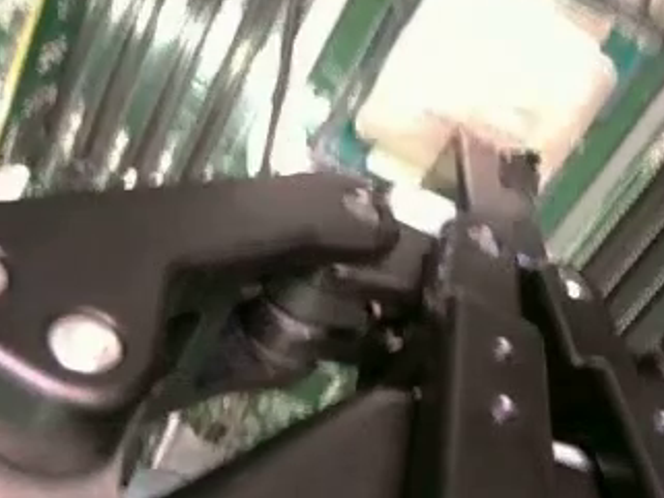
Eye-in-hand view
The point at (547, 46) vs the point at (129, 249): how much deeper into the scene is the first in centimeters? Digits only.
6.9

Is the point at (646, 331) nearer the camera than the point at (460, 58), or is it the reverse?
point at (460, 58)

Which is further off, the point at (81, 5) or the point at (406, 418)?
point at (81, 5)

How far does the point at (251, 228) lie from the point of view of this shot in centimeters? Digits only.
9.9

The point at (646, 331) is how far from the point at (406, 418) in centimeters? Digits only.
13.3

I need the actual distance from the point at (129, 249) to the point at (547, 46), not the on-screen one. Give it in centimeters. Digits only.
10.1

